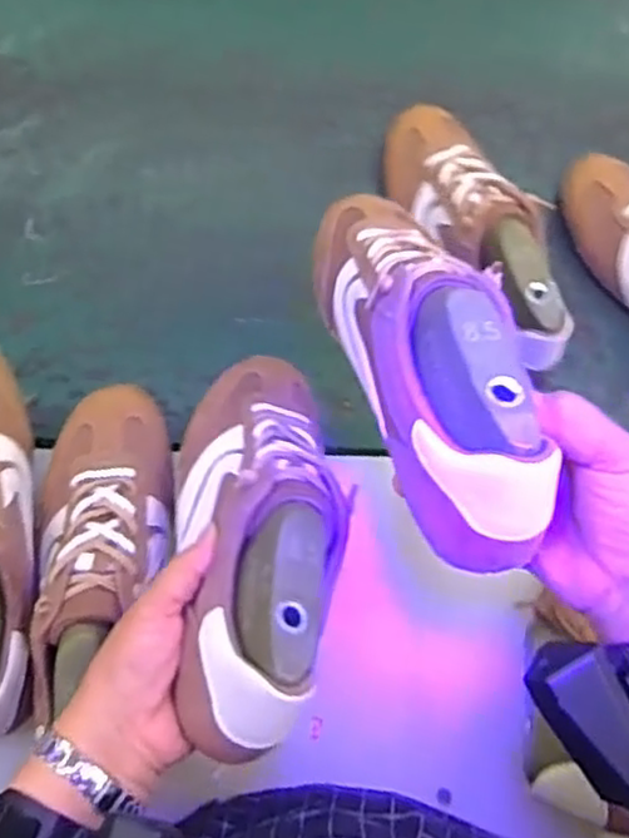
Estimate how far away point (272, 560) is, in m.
0.440
